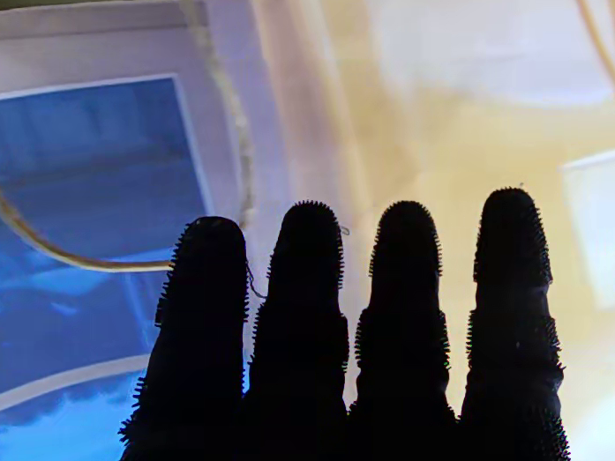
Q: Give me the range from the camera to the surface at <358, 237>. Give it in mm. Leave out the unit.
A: 419
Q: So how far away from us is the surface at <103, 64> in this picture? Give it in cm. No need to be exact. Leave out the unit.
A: 36
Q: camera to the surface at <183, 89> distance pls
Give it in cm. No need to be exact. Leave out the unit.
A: 37
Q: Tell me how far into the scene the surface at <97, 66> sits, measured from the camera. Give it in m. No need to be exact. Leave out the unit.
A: 0.36
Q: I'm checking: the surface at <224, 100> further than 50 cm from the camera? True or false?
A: false
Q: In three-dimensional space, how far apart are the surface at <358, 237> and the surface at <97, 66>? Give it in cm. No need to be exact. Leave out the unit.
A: 23
